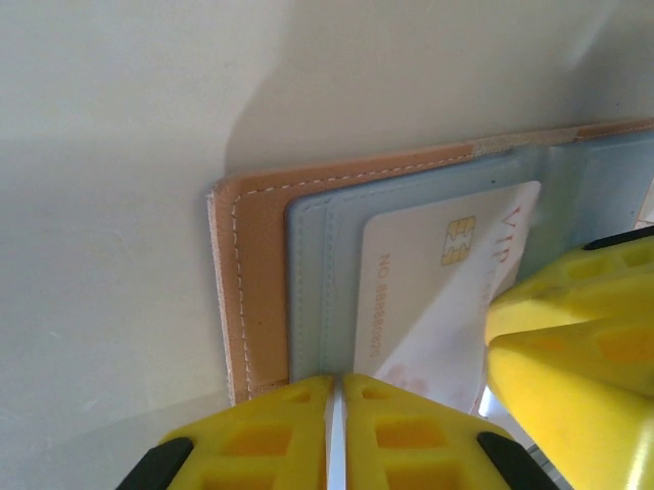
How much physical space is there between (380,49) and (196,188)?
4.1 centimetres

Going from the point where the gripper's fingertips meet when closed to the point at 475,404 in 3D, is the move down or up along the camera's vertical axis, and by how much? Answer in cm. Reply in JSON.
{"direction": "down", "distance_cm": 1.9}

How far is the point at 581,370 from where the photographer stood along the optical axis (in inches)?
2.98

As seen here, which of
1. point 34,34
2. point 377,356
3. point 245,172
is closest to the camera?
point 34,34

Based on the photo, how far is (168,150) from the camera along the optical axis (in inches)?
2.37

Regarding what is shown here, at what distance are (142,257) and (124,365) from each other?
0.021 m

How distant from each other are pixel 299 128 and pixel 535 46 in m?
0.064

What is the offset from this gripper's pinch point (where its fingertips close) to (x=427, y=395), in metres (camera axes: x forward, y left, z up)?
(0.022, -0.027, -0.009)

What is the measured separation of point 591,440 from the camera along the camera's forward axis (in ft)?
0.246

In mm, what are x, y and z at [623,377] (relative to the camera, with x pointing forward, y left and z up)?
(70, -52, -23)

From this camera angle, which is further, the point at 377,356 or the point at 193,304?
the point at 377,356

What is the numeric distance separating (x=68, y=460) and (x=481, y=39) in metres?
0.115

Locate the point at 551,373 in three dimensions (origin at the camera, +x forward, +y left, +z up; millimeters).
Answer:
(80, -45, -26)

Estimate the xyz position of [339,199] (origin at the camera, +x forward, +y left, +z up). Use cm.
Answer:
(7.3, -0.2, 0.8)

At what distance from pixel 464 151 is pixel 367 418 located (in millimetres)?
59

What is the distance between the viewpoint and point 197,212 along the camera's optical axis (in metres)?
0.066

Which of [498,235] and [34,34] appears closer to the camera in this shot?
[34,34]

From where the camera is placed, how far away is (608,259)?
0.351 ft

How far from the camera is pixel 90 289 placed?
0.205 ft

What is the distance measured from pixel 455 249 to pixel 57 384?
83mm

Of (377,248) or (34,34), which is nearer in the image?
(34,34)

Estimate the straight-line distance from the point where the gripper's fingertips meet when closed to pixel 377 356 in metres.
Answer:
0.013

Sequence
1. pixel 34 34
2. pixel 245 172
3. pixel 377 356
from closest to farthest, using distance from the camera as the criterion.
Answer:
1. pixel 34 34
2. pixel 245 172
3. pixel 377 356

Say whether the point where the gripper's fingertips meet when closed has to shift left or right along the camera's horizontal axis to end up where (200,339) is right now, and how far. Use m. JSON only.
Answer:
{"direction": "left", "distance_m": 0.026}

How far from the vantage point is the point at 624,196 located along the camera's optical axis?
0.427 ft

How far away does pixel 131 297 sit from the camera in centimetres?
6.6

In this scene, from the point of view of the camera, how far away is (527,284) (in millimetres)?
111
